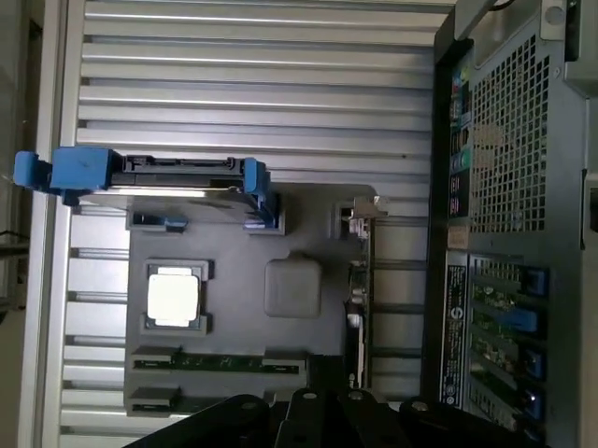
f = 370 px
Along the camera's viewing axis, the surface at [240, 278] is 32.2 cm out.
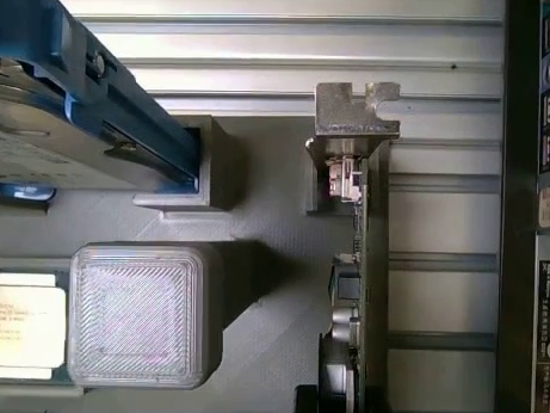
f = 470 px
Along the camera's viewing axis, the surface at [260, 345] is 22.2 cm out.
